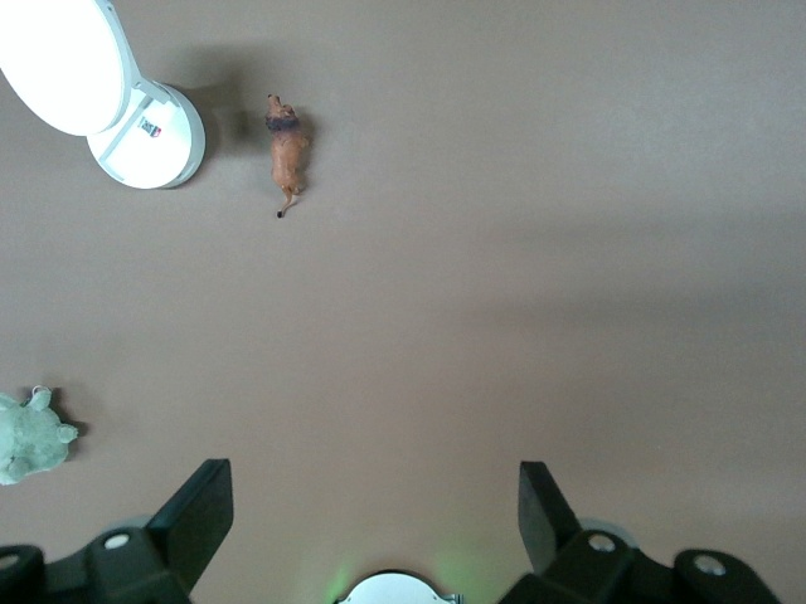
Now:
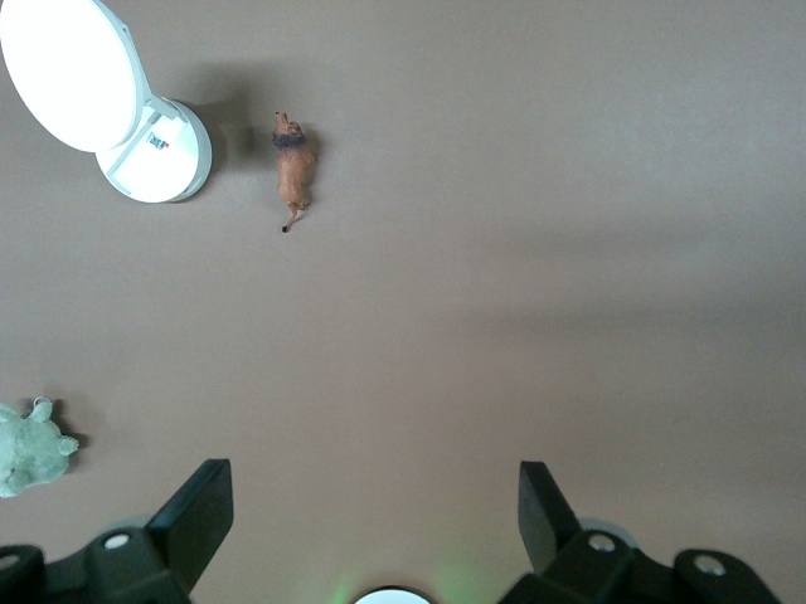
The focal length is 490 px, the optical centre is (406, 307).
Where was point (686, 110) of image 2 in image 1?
[686, 89]
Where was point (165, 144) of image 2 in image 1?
[157, 129]
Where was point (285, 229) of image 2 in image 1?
[280, 215]
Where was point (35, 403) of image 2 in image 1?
[34, 391]
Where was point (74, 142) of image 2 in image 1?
[63, 127]
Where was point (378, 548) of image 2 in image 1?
[378, 533]
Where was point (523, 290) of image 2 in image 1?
[520, 274]
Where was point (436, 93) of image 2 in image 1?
[431, 75]
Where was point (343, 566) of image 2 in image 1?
[343, 552]
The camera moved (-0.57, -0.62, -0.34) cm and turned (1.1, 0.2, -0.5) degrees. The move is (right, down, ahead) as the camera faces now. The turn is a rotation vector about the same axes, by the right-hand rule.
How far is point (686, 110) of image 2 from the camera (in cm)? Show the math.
Match in image 1: (686, 89)
Lens distortion: small
With the camera's turn undone = (686, 89) rotated by (-1.1, -0.2, 0.5) degrees = (683, 103)
Parallax in y = 103 - 110 = -7 px, too small to triangulate
Depth: about 54.8 cm
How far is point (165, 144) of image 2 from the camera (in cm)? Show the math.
Match in image 1: (157, 129)
Lens distortion: small
With the camera's turn undone = (157, 129) rotated by (-1.1, -0.2, 0.5) degrees = (158, 137)
Parallax in x = 158 - 165 = -7 px, too small to triangulate
Depth: about 54.1 cm
